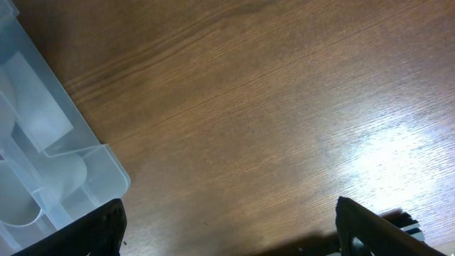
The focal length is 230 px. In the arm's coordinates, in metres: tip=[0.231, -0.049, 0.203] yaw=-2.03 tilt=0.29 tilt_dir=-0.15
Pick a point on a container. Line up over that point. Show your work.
Container: pixel (64, 175)
Spot straight below the gripper: (240, 128)
Gap right in the picture: about -0.210 m
Gap up in the picture: about -0.052 m
Picture right, in the arm's axes = (cos(yaw), sin(yaw)) = (cos(-2.03), sin(-2.03)) = (-0.443, -0.896)
Picture up, in the arm's axes = (-sin(yaw), cos(yaw)) = (0.896, -0.443)
Move = gap right * picture right + gap up * picture up = -0.210 * (-0.443, -0.896) + (-0.052) * (0.896, -0.443) = (0.046, 0.211) m
New position = tip + move = (0.231, -0.049) + (0.046, 0.211) = (0.277, 0.162) m
Distance to move = sqrt(0.046^2 + 0.211^2) = 0.216 m
Lined up before the move (within 0.02 m)? 0.216 >= 0.02, so no
